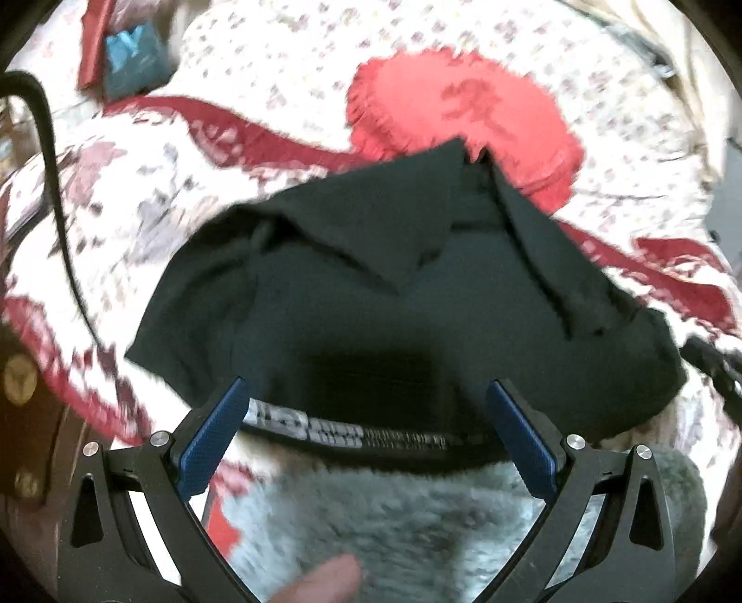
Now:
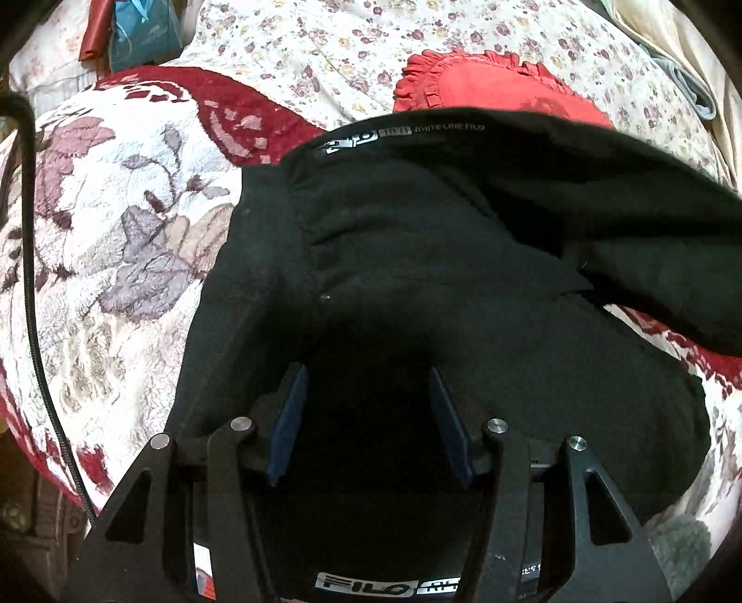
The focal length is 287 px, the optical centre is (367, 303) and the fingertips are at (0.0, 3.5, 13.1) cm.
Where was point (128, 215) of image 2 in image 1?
[142, 207]
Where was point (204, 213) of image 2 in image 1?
[195, 203]
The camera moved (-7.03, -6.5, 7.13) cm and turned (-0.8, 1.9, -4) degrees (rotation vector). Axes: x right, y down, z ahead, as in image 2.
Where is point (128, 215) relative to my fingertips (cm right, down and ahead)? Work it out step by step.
Match in image 1: (142, 207)
Lens distortion: too large to triangulate
Depth ~ 16.4 cm
Right of the camera ~ -19.4 cm
Down from the camera ~ -7.1 cm
Offset = (right, down, depth) - fingertips = (-19.4, -7.1, 16.4) - (0.0, 3.5, 13.1) = (-19.4, -10.6, 3.3) cm
If I closed now, would that point be between the fingertips? no
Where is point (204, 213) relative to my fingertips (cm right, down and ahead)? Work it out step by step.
Match in image 1: (195, 203)
Lens distortion: too large to triangulate
Depth ~ 20.1 cm
Right of the camera ~ -13.5 cm
Down from the camera ~ -7.5 cm
Offset = (right, down, depth) - fingertips = (-13.5, -7.5, 20.1) - (0.0, 3.5, 13.1) = (-13.5, -11.0, 7.0) cm
If I closed now, would that point be between the fingertips? no
